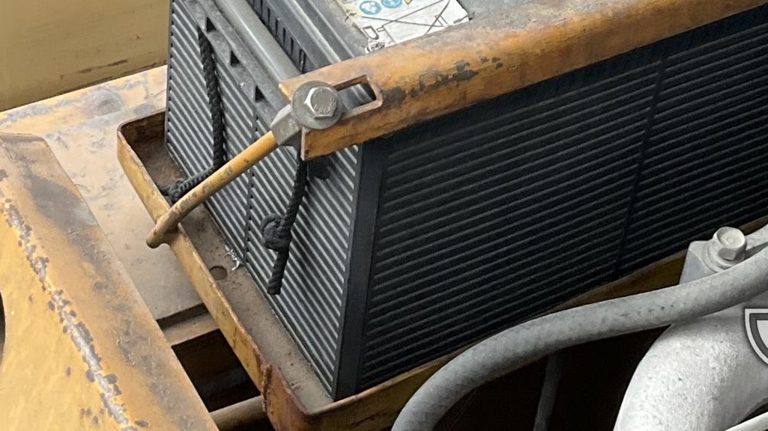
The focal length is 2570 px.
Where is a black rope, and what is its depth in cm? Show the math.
Pixel: (213, 123)
Edges: (197, 184), (207, 36)
Apparent span = √((207 − 197)² + (184 − 36)²) = 148 px
Real span ≈ 11.2 cm
Depth = focal length × real span / apparent span = 2570 × 11.2 / 148 = 194.5 cm
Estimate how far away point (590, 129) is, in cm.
186.0
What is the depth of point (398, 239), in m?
1.802
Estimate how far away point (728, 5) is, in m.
1.839
